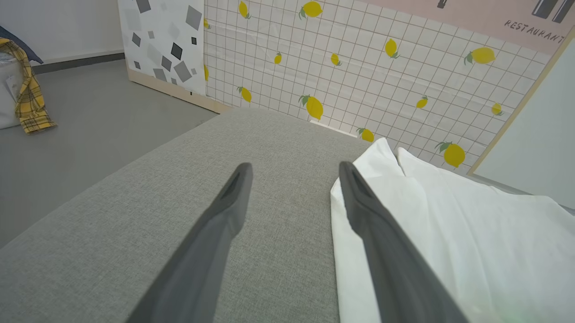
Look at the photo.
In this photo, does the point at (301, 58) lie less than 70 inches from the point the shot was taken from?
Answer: yep
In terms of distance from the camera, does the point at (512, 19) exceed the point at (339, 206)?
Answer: yep
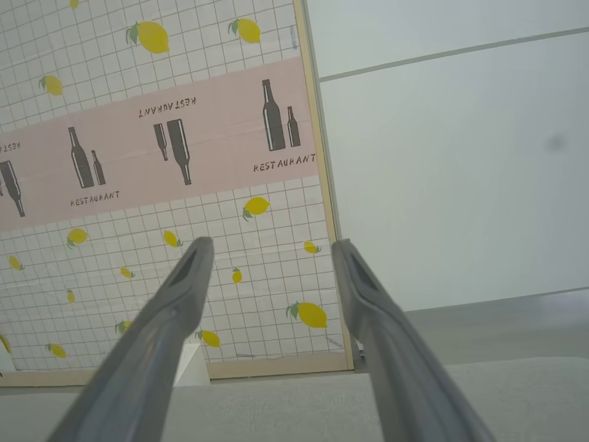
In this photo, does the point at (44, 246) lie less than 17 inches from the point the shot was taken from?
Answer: nope
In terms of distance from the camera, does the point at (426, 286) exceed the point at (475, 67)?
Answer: yep
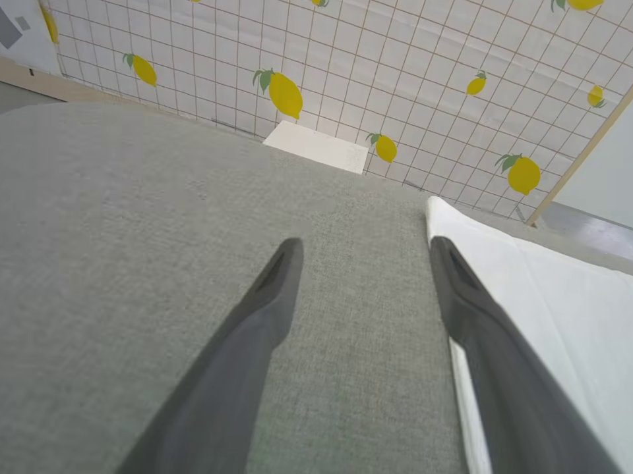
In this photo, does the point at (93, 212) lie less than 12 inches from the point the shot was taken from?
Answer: yep
